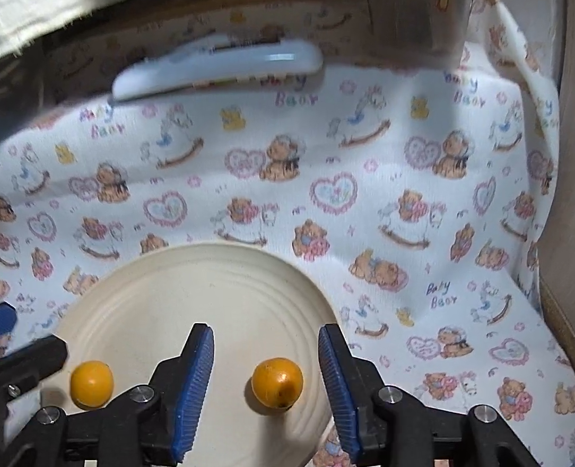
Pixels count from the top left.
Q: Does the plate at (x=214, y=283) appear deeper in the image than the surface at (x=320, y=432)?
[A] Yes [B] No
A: [A]
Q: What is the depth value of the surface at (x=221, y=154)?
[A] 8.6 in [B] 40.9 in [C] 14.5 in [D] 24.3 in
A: [A]
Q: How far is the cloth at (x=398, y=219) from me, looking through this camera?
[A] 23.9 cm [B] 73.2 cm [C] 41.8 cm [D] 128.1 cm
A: [A]
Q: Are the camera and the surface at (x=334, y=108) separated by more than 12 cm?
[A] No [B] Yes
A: [B]
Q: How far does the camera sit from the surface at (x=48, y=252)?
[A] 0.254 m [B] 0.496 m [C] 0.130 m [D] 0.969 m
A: [A]
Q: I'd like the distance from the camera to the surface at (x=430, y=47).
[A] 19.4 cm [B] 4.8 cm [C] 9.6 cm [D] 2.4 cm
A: [A]
